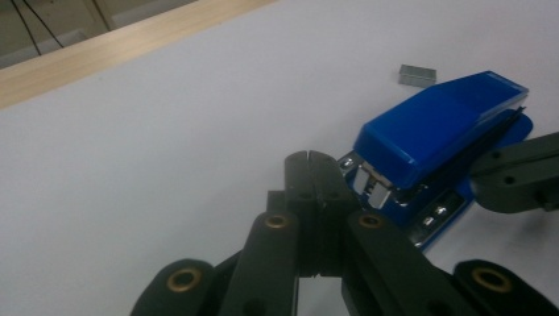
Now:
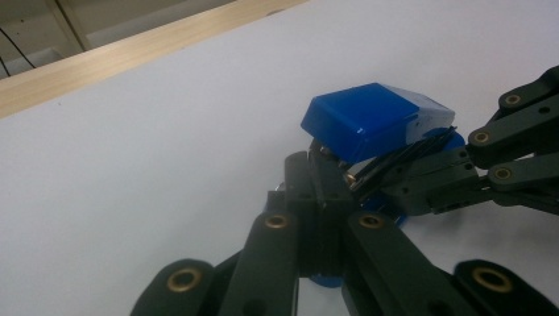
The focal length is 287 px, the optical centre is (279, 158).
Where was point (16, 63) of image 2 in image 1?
[46, 44]
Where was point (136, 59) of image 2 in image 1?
[171, 37]
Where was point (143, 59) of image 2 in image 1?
[177, 37]
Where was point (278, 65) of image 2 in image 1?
[321, 42]
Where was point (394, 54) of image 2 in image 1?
[446, 31]
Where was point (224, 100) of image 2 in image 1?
[266, 78]
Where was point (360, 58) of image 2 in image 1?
[408, 35]
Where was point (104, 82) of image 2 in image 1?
[143, 58]
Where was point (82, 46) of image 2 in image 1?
[107, 27]
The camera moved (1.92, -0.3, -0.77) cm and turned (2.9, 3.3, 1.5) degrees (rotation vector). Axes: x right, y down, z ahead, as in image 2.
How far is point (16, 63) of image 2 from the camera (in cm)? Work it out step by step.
Match in image 1: (46, 44)
Lens distortion: small
Corrected for the turn = (46, 44) rotated by (-2.9, -3.3, -1.5) degrees = (19, 62)
Shift in x = 19 − 16 = 3 px, too small to triangulate
Depth ≈ 98.0 cm
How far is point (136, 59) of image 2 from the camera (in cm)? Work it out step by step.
Match in image 1: (171, 37)
Lens distortion: small
Corrected for the turn = (171, 37) rotated by (-2.9, -3.3, -1.5) degrees = (151, 54)
Shift in x = 151 − 136 = 15 px
Pixels from centre = 151 − 279 = -128 px
Depth = (focal length × move right − pixels from centre × move ahead) / shift = (287 × 1.92 − (-128) × (-0.77)) / 15 = (551.04 − 98.56) / 15 = 452.48 / 15 = 30.2 cm
